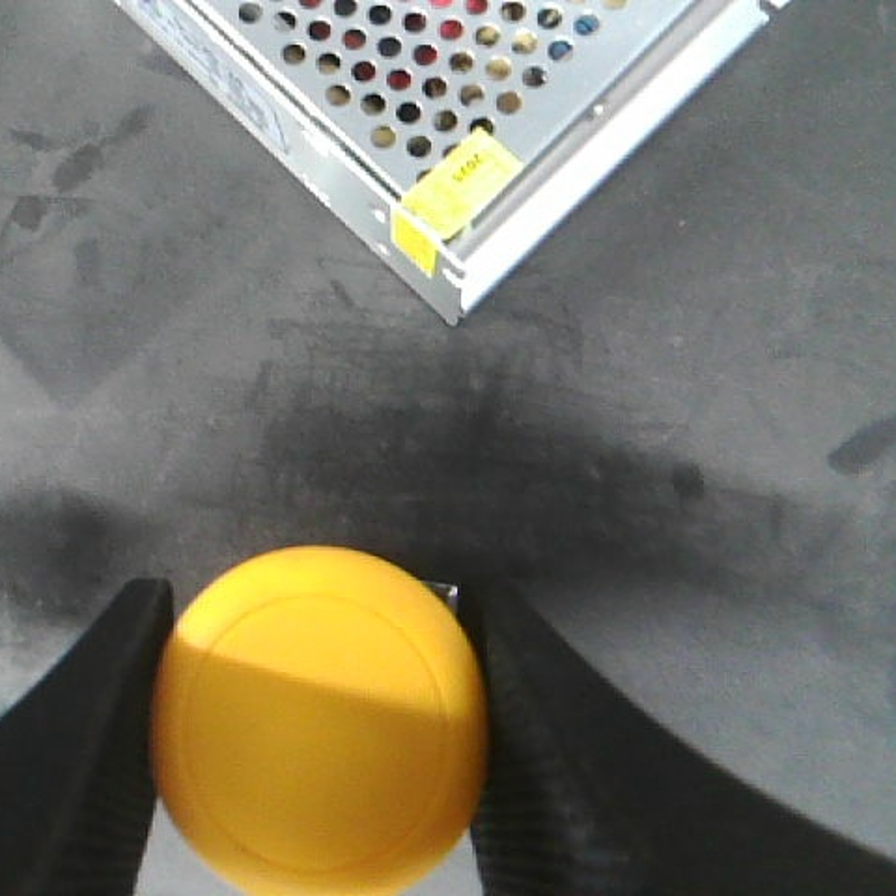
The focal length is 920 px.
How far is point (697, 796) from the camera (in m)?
0.072
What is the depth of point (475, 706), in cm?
10.0
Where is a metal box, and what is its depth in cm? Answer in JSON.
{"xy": [363, 92], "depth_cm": 15.7}
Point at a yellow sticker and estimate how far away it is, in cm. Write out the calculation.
Pixel: (467, 182)
Opposite edges: (405, 251), (497, 143)
Size in the image = √((497 - 405)² + (251 - 143)²) = 142 px
Actual size ≈ 2.4 cm
Distance = focal length × actual size / size in the image = 920 × 2.4 / 142 = 15.5 cm
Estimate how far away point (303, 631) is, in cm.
10.1
